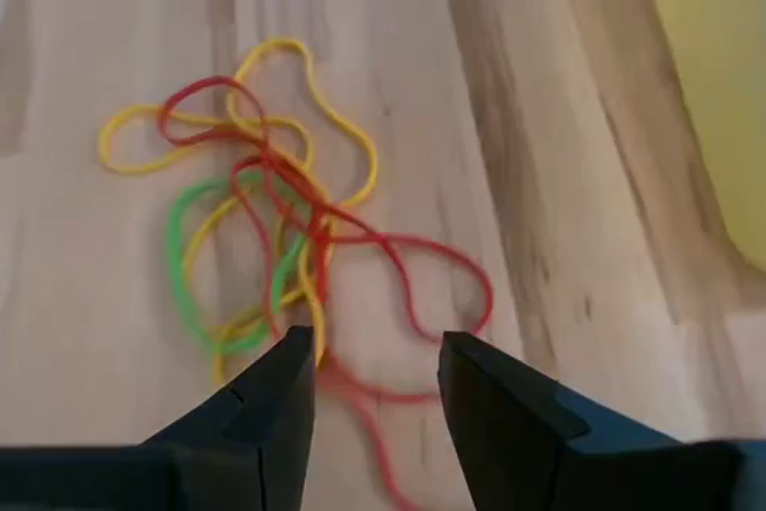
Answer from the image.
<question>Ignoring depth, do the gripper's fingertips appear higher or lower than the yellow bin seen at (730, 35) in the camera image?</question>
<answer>lower</answer>
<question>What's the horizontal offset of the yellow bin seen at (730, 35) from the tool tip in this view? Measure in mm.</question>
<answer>127 to the right</answer>
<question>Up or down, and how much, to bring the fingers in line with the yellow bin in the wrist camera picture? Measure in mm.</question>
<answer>73 up</answer>
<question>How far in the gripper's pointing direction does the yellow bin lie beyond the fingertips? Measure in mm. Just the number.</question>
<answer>86</answer>
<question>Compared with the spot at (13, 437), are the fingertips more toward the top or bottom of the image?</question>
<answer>top</answer>
